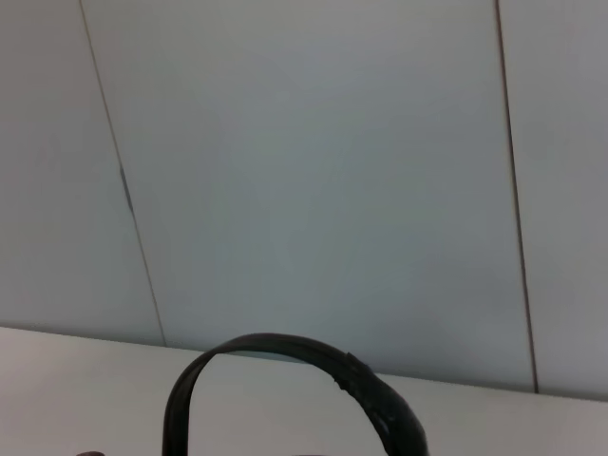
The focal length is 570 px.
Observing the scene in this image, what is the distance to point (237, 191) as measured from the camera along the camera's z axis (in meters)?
0.545

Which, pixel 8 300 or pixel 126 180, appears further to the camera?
pixel 8 300

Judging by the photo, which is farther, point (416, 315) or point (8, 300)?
point (8, 300)

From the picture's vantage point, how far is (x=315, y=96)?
18.59 inches

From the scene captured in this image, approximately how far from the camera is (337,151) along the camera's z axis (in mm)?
477

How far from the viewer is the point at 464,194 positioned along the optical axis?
0.433 m

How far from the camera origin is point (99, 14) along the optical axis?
1.869 feet

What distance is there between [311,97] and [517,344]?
10.05 inches

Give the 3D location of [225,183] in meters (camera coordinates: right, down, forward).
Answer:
(-0.081, -0.044, 0.550)

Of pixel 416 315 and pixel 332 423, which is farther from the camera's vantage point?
pixel 416 315

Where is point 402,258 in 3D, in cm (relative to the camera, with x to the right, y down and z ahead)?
(7.6, 2.5, 47.6)

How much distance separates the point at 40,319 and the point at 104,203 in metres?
0.244

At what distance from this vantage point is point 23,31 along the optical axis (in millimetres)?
634

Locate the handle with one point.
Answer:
(285, 353)

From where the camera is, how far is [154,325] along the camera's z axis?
66.6cm

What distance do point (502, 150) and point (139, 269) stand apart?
0.420 meters

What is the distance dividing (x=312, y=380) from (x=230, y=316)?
127mm

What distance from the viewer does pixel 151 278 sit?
646 millimetres
